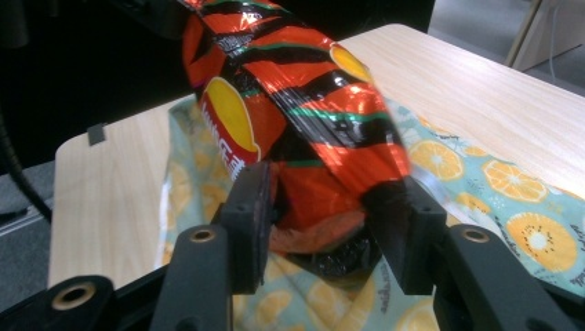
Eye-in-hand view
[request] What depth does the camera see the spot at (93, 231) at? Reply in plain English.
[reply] The distance from the camera to the spot at (93, 231) is 29.4 cm.
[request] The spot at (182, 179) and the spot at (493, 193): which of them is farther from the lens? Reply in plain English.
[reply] Out of the spot at (182, 179) and the spot at (493, 193), the one further from the camera is the spot at (182, 179).
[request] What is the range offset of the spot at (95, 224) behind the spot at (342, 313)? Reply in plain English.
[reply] Depth-wise, the spot at (95, 224) exceeds the spot at (342, 313) by 10.2 cm.
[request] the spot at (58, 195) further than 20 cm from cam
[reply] Yep
